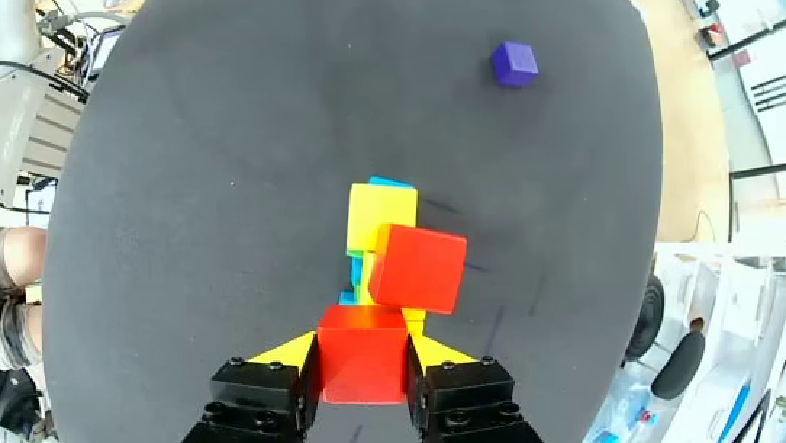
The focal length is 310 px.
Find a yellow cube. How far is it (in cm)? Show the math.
Position in the image: (374, 205)
Edges: (348, 216), (416, 222)
Size in pixels = sqrt((416 - 348)**2 + (222 - 216)**2) = 68 px
Real size ~ 3.1 cm
Depth = focal length * real size / size in pixels = 310 * 3.1 / 68 = 14.1 cm
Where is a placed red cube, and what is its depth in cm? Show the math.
Position in the image: (416, 272)
Edges: (410, 307), (424, 230)
Size in pixels = sqrt((424 - 410)**2 + (307 - 230)**2) = 78 px
Real size ~ 2.9 cm
Depth = focal length * real size / size in pixels = 310 * 2.9 / 78 = 11.5 cm
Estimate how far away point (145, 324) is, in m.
0.205
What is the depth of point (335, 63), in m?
0.226
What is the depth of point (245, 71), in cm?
21.9
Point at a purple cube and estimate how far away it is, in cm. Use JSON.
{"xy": [514, 57], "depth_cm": 21.4}
